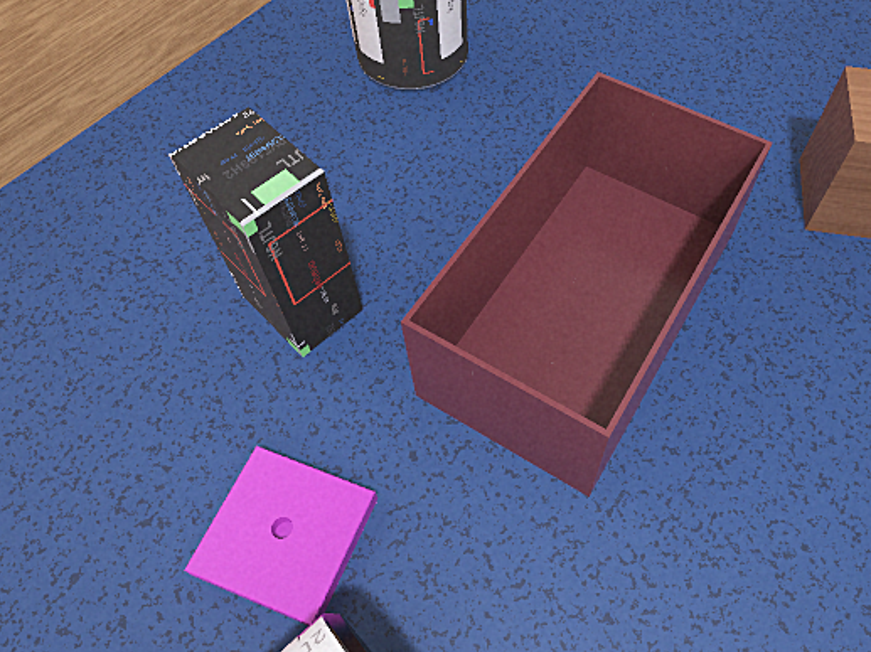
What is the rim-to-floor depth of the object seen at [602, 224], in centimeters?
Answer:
7.0
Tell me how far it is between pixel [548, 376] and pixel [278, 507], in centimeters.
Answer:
13.8
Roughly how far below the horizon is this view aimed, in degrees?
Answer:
60
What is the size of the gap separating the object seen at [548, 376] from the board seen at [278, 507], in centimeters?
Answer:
5.1
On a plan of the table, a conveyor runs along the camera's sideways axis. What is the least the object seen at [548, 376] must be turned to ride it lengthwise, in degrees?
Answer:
56
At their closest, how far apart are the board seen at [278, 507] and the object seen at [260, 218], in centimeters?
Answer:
5.1
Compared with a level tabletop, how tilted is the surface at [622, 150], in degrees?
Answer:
90
